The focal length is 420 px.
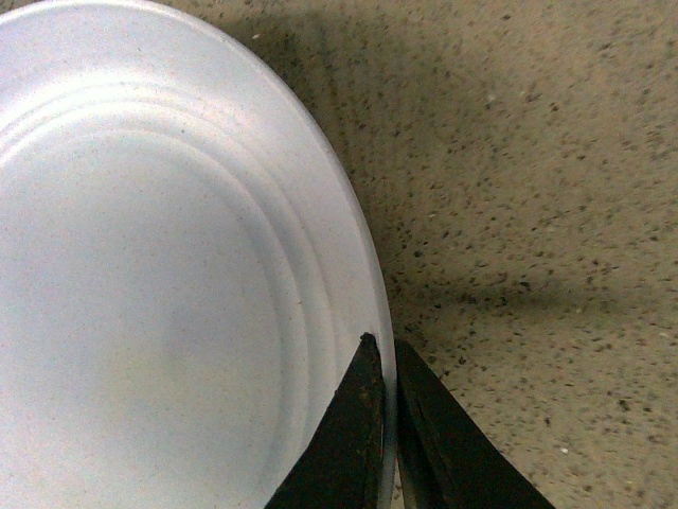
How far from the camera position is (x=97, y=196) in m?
0.140

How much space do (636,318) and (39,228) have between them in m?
0.204

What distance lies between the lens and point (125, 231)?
0.446 feet

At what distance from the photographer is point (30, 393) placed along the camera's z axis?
139 mm

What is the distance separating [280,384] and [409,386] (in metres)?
0.052

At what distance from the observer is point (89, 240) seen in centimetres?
13.9

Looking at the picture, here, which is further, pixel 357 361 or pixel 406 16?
pixel 406 16

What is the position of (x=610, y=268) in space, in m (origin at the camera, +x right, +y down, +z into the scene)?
(0.092, 0.003, 0.143)

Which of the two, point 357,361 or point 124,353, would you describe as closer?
point 357,361

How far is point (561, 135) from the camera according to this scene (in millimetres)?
151

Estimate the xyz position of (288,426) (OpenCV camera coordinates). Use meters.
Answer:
(-0.014, 0.048, 0.120)

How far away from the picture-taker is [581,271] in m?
0.143

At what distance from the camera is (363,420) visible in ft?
0.237

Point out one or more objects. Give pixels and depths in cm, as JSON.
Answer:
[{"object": "grey speckled tabletop", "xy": [531, 159], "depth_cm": 15.1}, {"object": "pale blue round matte plate", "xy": [159, 276], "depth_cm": 13.1}]

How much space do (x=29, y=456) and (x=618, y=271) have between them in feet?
0.676

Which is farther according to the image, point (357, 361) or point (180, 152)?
point (180, 152)

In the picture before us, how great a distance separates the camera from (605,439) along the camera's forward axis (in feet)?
0.442

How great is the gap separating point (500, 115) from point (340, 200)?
9.0 centimetres
